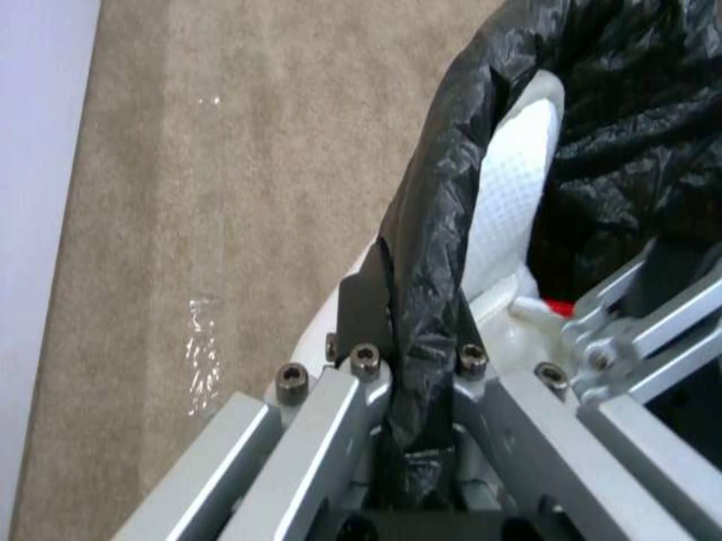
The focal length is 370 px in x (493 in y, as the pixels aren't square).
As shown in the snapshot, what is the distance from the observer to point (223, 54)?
0.771 meters

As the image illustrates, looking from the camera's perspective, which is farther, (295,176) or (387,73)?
(387,73)

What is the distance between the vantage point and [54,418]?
0.496m

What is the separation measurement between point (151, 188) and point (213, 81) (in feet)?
0.713

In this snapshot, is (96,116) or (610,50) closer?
(610,50)

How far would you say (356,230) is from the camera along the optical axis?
66.2 centimetres

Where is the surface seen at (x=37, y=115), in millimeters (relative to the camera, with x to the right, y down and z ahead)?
(-486, -177, 551)

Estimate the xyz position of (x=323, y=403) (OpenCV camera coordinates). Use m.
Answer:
(-0.008, 0.022, 0.082)

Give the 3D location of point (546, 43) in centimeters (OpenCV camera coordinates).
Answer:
(6.4, -5.8, 12.5)

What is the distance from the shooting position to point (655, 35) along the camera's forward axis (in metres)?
0.138

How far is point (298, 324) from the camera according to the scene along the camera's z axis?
0.584 metres

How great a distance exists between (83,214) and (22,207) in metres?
0.102

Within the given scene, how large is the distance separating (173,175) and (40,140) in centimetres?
18.2

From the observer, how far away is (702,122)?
0.150 m

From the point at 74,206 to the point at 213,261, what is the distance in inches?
9.71

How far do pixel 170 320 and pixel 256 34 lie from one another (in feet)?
1.686

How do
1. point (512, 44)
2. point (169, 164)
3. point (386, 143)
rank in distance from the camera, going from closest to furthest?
point (512, 44) < point (169, 164) < point (386, 143)

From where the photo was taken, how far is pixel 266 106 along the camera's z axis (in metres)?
0.733

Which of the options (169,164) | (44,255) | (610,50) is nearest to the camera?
(610,50)

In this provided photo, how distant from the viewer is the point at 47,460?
1.569ft

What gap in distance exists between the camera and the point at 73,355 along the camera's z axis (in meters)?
0.527

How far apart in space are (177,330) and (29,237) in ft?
0.720

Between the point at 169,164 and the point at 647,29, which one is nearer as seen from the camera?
the point at 647,29
